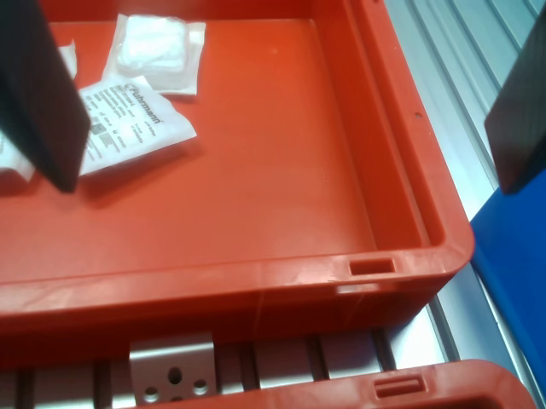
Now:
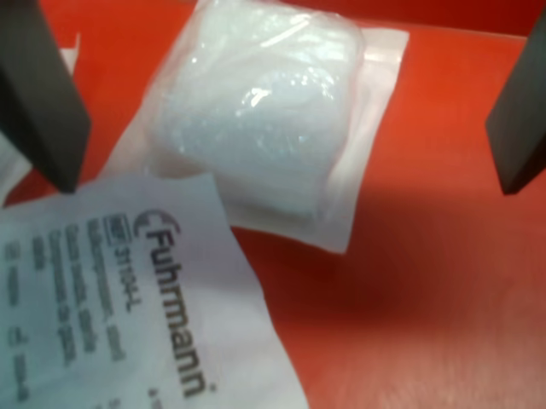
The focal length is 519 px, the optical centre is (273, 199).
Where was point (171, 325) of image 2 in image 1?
[145, 110]
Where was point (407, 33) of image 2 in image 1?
[205, 23]
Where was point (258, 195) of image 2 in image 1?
[161, 81]
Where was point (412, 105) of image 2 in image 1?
[211, 49]
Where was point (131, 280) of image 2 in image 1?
[130, 100]
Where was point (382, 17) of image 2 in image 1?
[194, 19]
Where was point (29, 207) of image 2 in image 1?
[87, 88]
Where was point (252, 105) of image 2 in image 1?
[152, 50]
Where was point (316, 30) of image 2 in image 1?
[169, 23]
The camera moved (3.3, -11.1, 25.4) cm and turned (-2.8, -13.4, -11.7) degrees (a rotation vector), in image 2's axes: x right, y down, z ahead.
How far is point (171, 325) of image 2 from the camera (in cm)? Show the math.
In image 1: (145, 110)
Lens distortion: small
Corrected for the turn = (145, 110) rotated by (2.8, 13.4, 11.7) degrees = (290, 75)
Disparity in y = 75 - 325 = -250 px
Pixels from centre = 75 - 199 = -124 px
Depth = (focal length · move down - pixels from centre · move ahead) / disparity = (519 · (-11.1) - (-124) · 25.4) / (-250) = (-5760.9 - (-3149.6)) / (-250) = -2611.3 / (-250) = 10.4 cm
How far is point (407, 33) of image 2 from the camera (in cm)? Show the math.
In image 1: (205, 23)
Lens distortion: small
Corrected for the turn = (205, 23) rotated by (2.8, 13.4, 11.7) degrees = (367, -5)
Disparity in x = 367 - 407 = -40 px
Pixels from centre = 367 - 273 = 94 px
Depth = (focal length · move right - pixels from centre · move ahead) / disparity = (519 · 3.3 - 94 · 25.4) / (-40) = (1712.7 - 2387.6) / (-40) = -674.9 / (-40) = 16.9 cm
